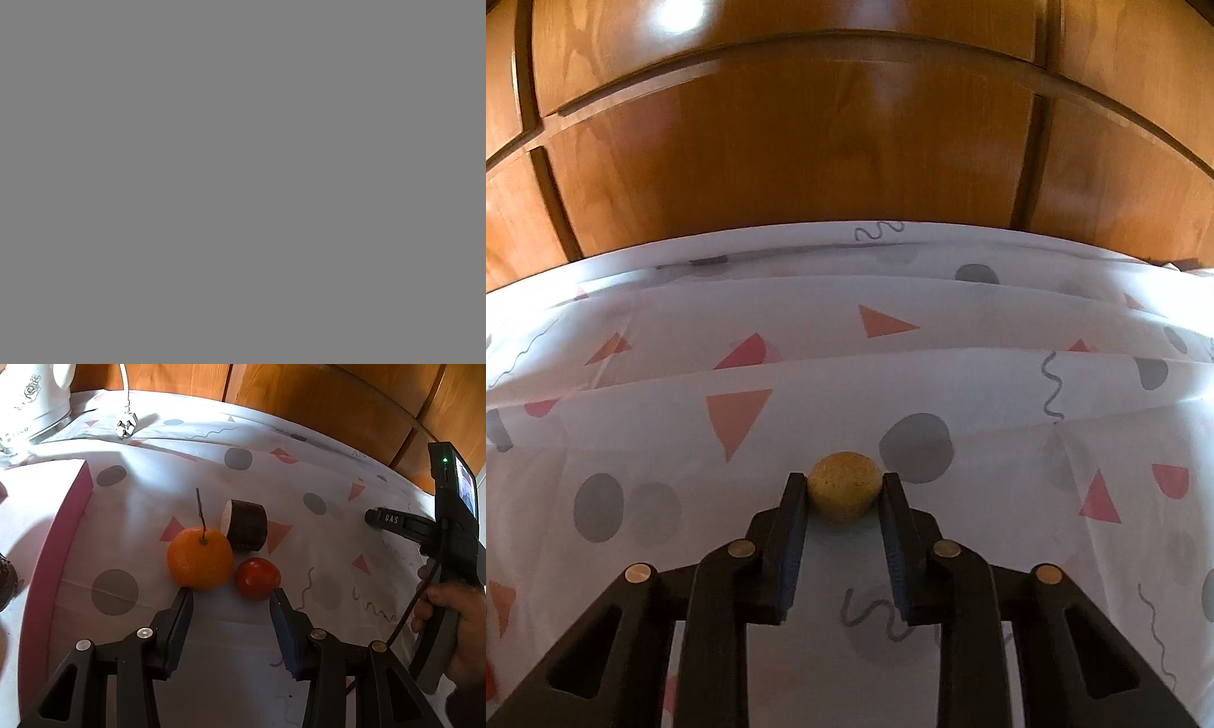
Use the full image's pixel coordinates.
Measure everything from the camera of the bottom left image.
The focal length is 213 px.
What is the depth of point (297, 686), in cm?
10.3
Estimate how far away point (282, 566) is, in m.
0.163
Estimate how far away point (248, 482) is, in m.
0.217
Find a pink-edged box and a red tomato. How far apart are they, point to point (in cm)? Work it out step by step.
Pink-edged box: at (70, 517), depth ≈ 12.1 cm
Red tomato: at (257, 578), depth ≈ 12.7 cm
Gap in the image plane ≈ 13.7 cm
Depth gap = 12.7 - 12.1 = 0.6 cm
Straight-line distance = √(gap in the image plane² + depth gap²) = √(13.7² + 0.6²) = 13.7 cm
